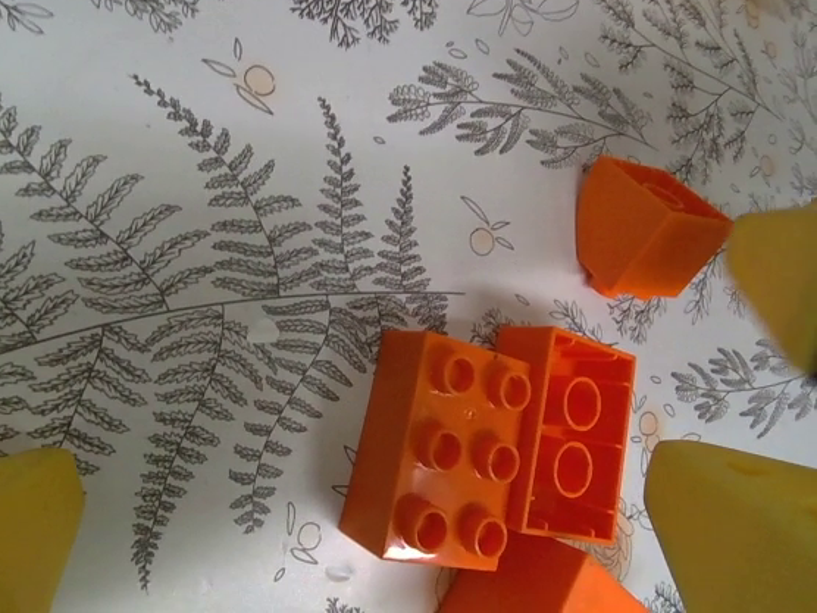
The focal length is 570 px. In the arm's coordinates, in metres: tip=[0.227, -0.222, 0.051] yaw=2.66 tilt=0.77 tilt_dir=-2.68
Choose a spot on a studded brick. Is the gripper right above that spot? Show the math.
Studded brick: pixel (443, 452)
Spot straight below the gripper: (276, 439)
Offset right in the image ≈ 0.031 m
Offset up in the image ≈ -0.003 m
Image right, in the arm's axes = (cos(yaw), sin(yaw)) = (cos(2.66), sin(2.66)) = (-0.886, 0.463)
Image up, in the arm's axes = (-sin(yaw), cos(yaw)) = (-0.463, -0.886)
Move = offset right · image right + offset up · image up = 0.031 · (-0.886, 0.463) + (-0.003) · (-0.463, -0.886) = (-0.026, 0.017) m
Target = tip + move = (0.227, -0.222) + (-0.026, 0.017) = (0.201, -0.205) m
Distance to move = √((-0.026)² + 0.017²) = 0.031 m
Lined up (within 0.02 m)? 0.031 ≥ 0.02, so no
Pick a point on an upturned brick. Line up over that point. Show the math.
Upturned brick: pixel (575, 429)
Spot straight below the gripper: (276, 439)
Offset right in the image ≈ 0.070 m
Offset up in the image ≈ -0.002 m
Image right, in the arm's axes = (cos(yaw), sin(yaw)) = (cos(2.66), sin(2.66)) = (-0.886, 0.463)
Image up, in the arm's axes = (-sin(yaw), cos(yaw)) = (-0.463, -0.886)
Move = offset right · image right + offset up · image up = 0.070 · (-0.886, 0.463) + (-0.002) · (-0.463, -0.886) = (-0.061, 0.034) m
Target = tip + move = (0.227, -0.222) + (-0.061, 0.034) = (0.166, -0.188) m
Distance to move = √((-0.061)² + 0.034²) = 0.070 m
Lined up to begin with (within 0.02 m)? 0.070 ≥ 0.02, so no
